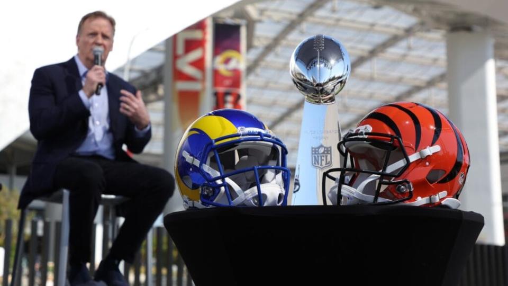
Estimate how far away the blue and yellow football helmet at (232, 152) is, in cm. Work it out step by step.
Opposite edges: (174, 172), (290, 173)
Real size ≈ 25.7 cm
Size in pixels = √((290 − 174)² + (173 − 172)²) = 116 px
Focal length ≈ 680 px
Depth = focal length × real size / size in pixels = 680 × 25.7 / 116 = 150.7 cm
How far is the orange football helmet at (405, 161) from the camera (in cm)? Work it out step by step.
Opposite edges: (324, 172), (468, 171)
Real size ≈ 30.4 cm
Size in pixels = √((468 − 324)² + (172 − 171)²) = 144 px
Depth = focal length × real size / size in pixels = 680 × 30.4 / 144 = 143.6 cm
